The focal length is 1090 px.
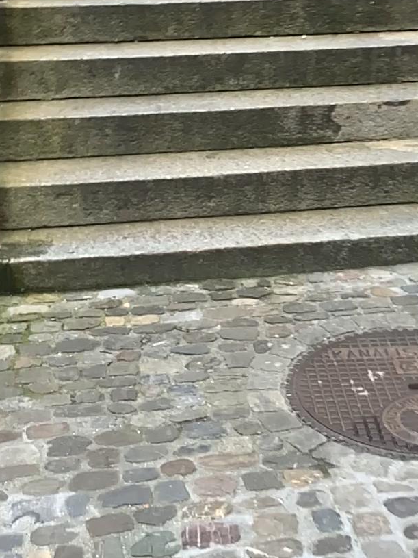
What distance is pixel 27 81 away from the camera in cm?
440

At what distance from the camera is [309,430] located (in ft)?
9.40

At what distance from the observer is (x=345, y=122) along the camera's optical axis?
434 cm

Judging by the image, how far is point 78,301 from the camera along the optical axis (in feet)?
11.7

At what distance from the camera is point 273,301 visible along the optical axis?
11.7 ft

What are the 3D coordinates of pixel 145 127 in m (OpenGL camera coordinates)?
(-0.25, 0.60, -4.26)

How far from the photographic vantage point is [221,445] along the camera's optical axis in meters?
2.81

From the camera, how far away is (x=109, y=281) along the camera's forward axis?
3.70 metres

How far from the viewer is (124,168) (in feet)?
13.4

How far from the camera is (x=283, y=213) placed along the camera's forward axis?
392cm

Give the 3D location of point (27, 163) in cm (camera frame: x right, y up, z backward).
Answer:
(-68, 44, -411)
